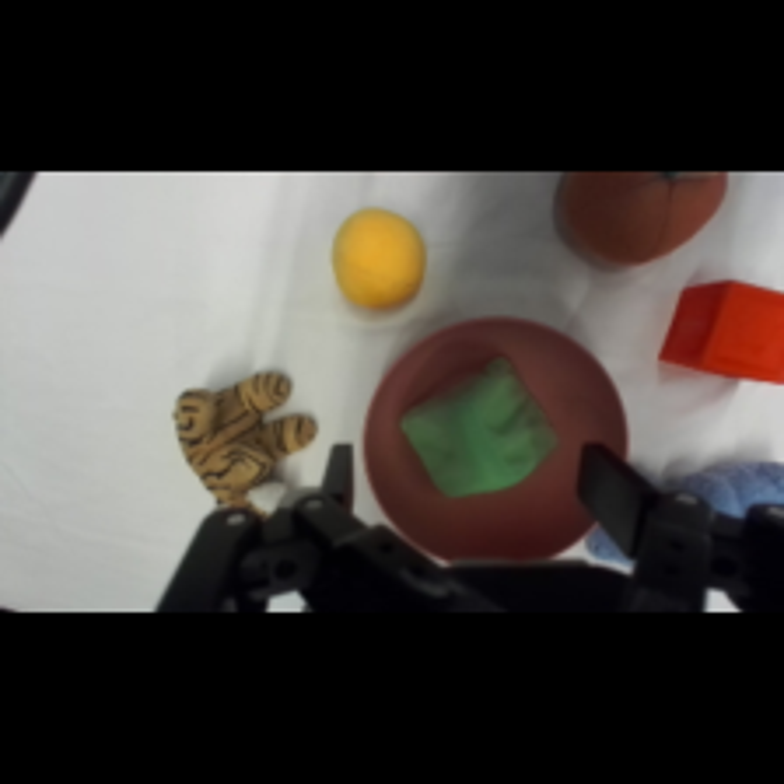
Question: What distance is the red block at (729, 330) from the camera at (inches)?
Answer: ~11.0 inches.

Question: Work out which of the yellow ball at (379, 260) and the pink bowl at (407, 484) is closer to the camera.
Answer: The yellow ball.

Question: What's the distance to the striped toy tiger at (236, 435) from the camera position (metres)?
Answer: ~0.323 metres.

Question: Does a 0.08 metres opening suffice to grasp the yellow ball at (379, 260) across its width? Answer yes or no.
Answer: Yes.

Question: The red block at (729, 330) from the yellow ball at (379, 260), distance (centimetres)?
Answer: ~23.6 centimetres.

